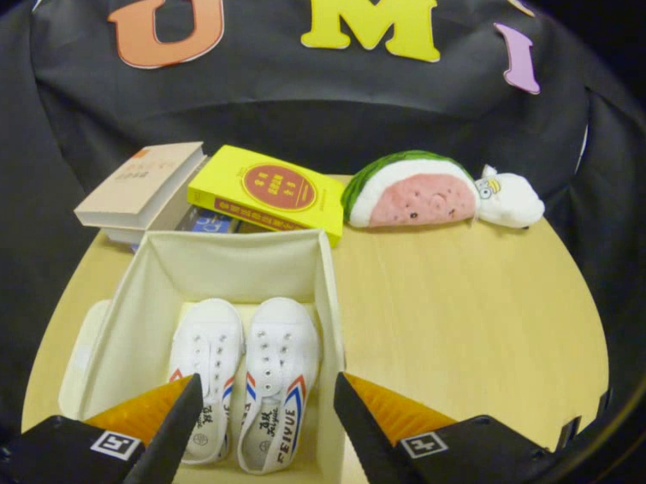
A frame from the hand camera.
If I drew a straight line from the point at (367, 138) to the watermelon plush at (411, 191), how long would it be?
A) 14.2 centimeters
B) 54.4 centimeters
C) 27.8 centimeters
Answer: C)
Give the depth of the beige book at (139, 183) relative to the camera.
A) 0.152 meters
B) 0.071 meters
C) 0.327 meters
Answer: C)
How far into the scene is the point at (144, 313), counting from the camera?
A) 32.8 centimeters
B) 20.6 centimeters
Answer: B)
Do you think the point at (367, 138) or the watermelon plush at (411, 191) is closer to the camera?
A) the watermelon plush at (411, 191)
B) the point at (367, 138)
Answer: A)
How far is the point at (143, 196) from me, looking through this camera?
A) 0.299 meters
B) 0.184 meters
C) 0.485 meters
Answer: A)
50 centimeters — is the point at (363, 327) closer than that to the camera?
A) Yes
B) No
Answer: A)
